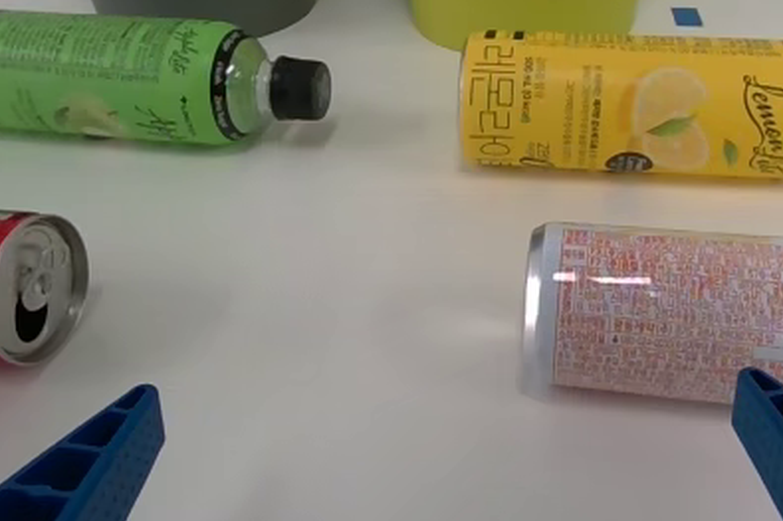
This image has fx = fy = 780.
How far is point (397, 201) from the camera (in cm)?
36.2
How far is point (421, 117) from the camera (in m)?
0.433
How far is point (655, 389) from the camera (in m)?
0.240
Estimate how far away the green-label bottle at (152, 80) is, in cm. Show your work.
Real size: about 6.3 cm
Opposite edges: (149, 144), (155, 19)
Size in pixels = sqrt((155 - 149)^2 + (144 - 19)^2) = 125 px
Distance from the camera = focal length * real size / size in pixels = 780 * 6.3 / 125 = 39.3 cm
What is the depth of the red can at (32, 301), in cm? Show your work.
Real size: about 5.2 cm
Opposite edges: (32, 214), (32, 363)
Size in pixels = 363 - 214 = 149 px
Distance from the camera = focal length * real size / size in pixels = 780 * 5.2 / 149 = 27.2 cm
